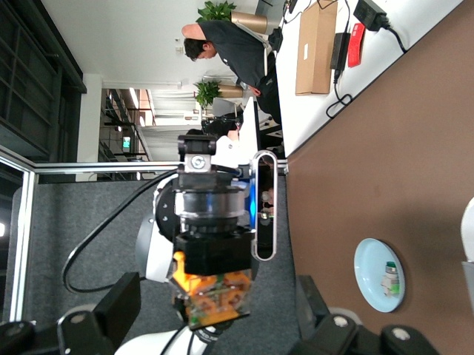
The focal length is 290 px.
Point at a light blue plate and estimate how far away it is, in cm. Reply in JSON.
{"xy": [369, 285], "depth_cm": 76.6}
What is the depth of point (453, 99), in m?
0.53
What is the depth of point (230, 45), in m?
2.23
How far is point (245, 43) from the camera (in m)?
2.21
